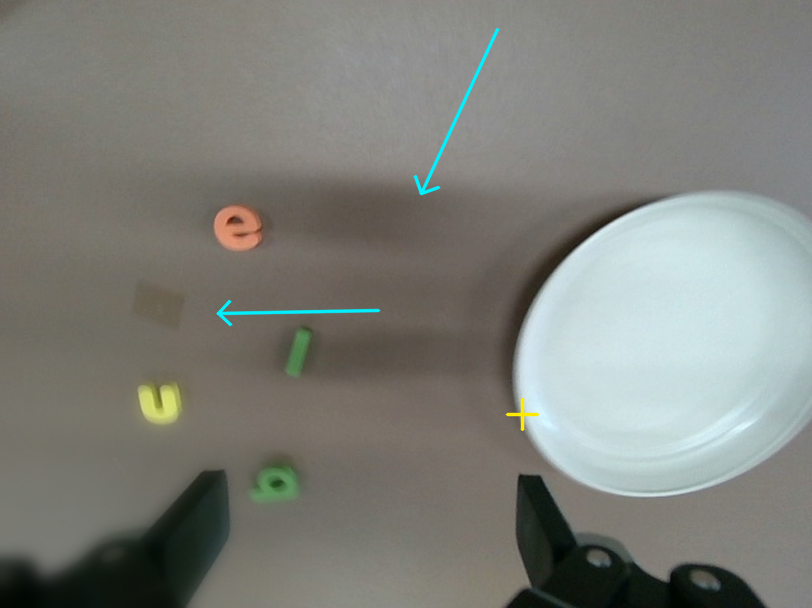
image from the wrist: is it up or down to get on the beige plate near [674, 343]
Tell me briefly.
Up, in the camera frame.

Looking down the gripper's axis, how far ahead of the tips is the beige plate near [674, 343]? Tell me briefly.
14.8 cm along the approach axis.

